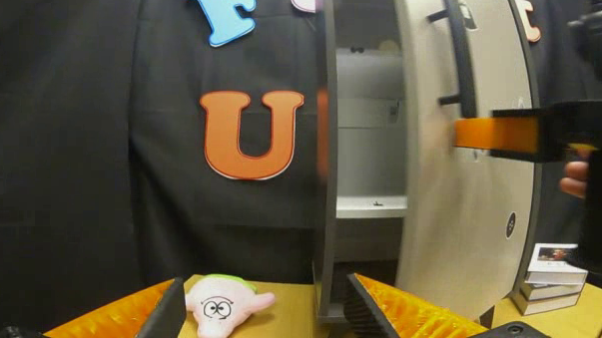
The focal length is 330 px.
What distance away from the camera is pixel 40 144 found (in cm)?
59.8

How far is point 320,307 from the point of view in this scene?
0.448 meters

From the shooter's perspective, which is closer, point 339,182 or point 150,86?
point 339,182

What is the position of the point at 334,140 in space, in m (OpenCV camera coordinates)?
(0.048, -0.045, 0.441)

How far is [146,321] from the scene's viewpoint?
3.78 inches

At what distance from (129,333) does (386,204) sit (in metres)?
0.434

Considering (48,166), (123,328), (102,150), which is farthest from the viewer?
(102,150)

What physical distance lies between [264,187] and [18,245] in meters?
0.694

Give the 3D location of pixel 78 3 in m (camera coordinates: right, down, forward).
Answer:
(-0.631, -0.527, 0.629)

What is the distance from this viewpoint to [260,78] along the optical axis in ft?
2.898

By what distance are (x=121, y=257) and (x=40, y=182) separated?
1.242ft

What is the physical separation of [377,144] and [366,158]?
0.140ft

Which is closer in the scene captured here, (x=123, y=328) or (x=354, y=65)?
(x=123, y=328)

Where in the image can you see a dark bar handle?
(458, 53)

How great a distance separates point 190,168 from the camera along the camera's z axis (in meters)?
0.884

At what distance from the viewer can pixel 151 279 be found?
3.103ft

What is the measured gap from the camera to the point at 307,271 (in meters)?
0.880

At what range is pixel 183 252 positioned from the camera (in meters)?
0.935

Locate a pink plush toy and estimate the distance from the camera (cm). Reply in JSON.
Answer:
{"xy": [222, 306], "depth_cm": 53.9}

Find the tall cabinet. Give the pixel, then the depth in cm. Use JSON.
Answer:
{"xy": [326, 79], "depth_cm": 43.9}
